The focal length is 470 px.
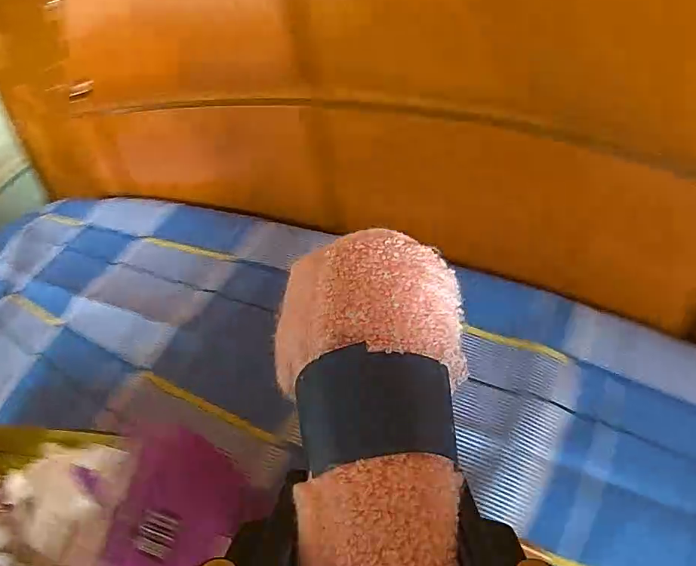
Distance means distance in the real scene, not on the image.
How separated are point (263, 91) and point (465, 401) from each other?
34.1cm

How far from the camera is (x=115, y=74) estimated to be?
50.8 cm

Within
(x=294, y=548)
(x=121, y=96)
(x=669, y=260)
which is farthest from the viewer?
(x=121, y=96)

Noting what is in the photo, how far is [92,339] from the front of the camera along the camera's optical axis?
1.463 feet

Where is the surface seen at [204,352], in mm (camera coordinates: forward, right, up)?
(401, -129, -59)

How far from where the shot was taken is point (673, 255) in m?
0.316

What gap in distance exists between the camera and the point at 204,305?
1.463 feet

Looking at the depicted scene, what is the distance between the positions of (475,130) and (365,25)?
0.405 ft

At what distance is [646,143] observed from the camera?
0.277 metres

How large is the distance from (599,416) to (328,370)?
27.9 cm

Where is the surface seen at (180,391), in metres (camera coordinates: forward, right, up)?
(0.374, -0.146, -0.089)

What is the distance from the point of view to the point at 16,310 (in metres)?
0.526

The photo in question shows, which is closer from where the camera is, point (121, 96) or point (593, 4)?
point (593, 4)

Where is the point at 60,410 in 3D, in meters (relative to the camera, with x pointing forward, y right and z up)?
(0.385, -0.288, -0.114)

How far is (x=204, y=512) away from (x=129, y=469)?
1.53 inches

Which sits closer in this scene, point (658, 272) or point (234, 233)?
point (658, 272)

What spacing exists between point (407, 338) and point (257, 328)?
1.038 feet

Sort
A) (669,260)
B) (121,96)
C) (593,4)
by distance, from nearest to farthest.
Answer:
1. (593,4)
2. (669,260)
3. (121,96)

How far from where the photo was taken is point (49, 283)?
0.553m

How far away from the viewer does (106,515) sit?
15.5 cm

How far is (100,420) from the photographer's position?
0.367m

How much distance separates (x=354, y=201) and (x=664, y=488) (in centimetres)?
38.3
